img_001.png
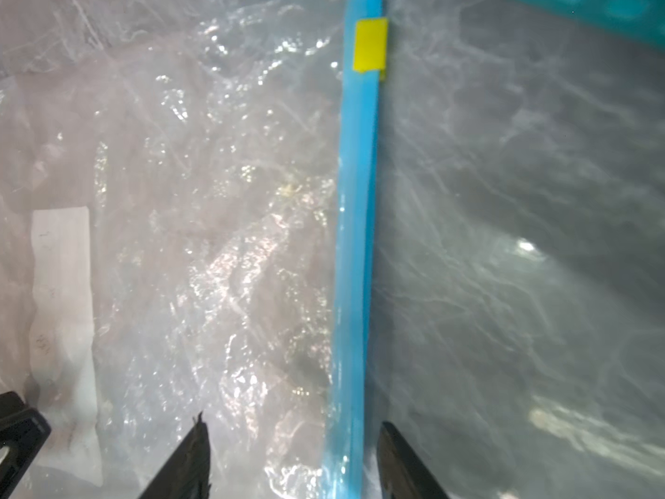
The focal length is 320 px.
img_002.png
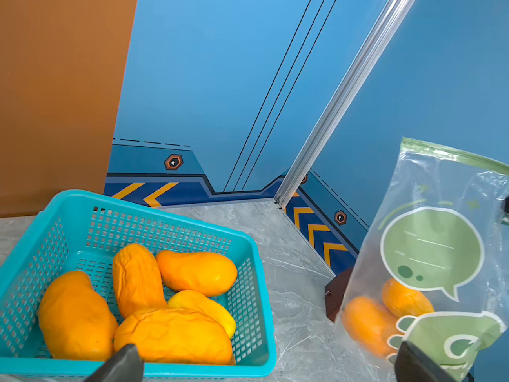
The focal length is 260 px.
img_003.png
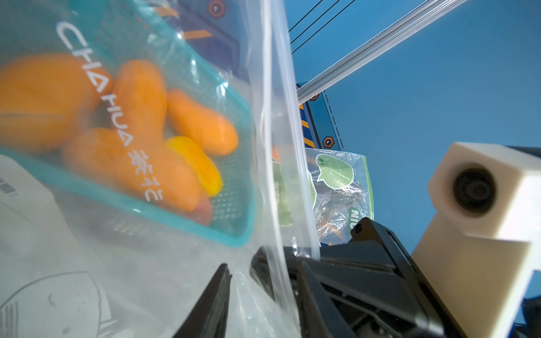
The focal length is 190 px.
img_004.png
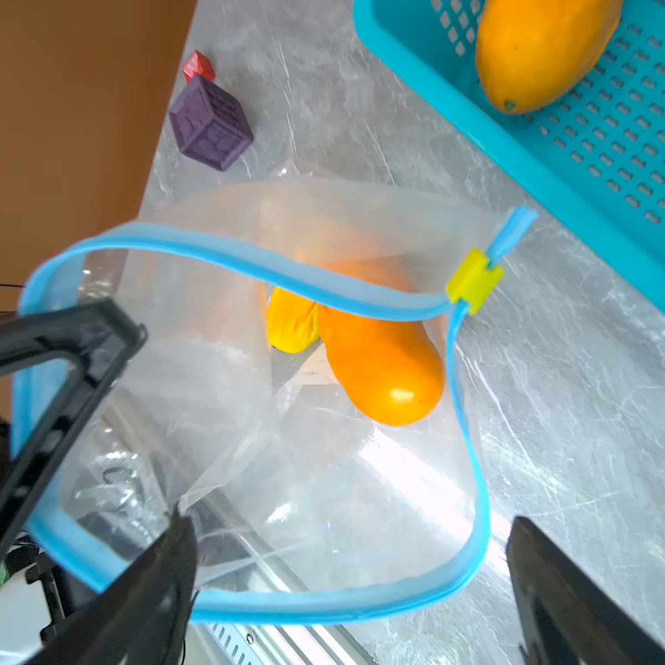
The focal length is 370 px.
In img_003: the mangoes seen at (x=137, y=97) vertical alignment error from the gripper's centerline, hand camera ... 48 millimeters up
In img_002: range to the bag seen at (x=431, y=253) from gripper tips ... 298 millimeters
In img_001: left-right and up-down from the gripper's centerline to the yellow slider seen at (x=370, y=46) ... 22 millimeters right, 99 millimeters up
